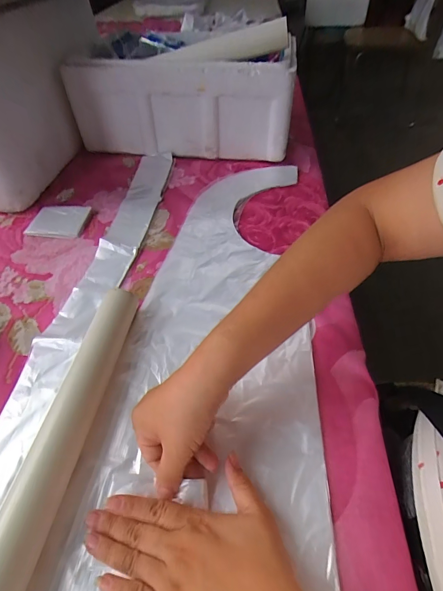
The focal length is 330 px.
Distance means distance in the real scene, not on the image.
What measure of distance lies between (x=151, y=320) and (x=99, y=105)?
0.42m

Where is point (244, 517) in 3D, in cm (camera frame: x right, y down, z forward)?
(1.7, 16.5, 24.4)

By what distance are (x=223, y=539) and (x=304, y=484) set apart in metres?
0.08

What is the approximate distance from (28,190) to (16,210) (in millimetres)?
37

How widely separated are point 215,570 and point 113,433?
0.468 feet

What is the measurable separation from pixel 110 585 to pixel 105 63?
62.3 cm

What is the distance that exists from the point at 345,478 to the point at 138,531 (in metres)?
0.17

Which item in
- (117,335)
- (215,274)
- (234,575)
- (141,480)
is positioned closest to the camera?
(234,575)

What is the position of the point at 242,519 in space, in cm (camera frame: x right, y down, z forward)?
(1.5, 16.5, 24.3)

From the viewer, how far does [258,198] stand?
547 mm

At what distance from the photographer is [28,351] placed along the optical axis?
36.5 cm

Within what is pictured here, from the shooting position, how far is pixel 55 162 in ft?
1.89

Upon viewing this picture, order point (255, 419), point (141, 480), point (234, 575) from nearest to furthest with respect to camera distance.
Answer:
point (234, 575), point (141, 480), point (255, 419)

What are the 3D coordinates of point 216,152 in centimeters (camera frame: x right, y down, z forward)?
(-1.0, -26.6, 61.2)

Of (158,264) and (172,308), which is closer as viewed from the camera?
(172,308)

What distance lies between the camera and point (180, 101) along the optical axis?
22.31 inches

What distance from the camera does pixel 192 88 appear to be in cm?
55.2

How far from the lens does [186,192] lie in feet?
1.85

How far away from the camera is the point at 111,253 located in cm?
45.6

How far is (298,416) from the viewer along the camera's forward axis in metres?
0.31

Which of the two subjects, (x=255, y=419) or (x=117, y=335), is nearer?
(x=255, y=419)

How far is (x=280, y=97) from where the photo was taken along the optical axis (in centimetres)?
54.2
